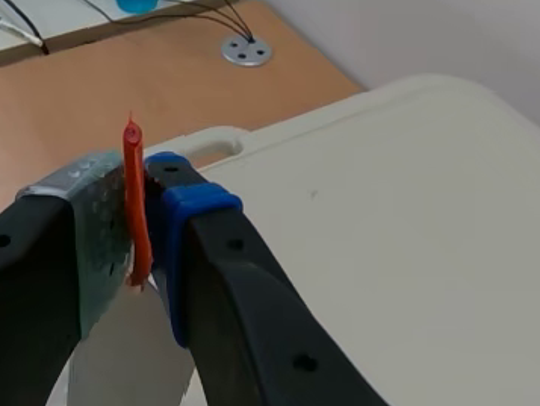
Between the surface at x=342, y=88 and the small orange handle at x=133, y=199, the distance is 29.5 in.
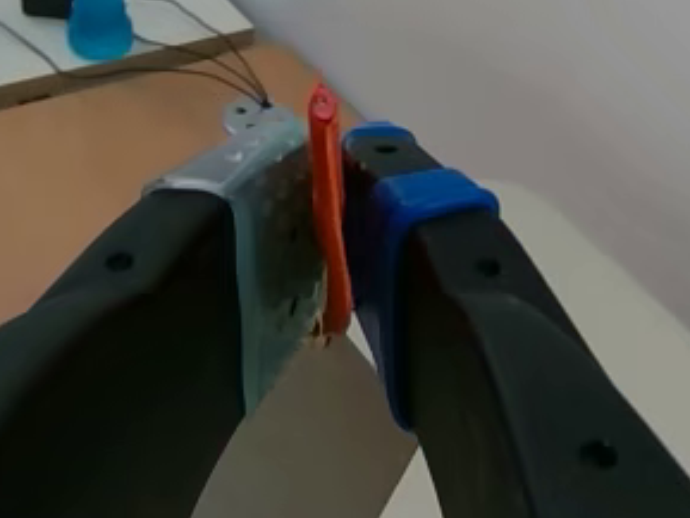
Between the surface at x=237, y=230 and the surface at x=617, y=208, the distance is 27.3 in.
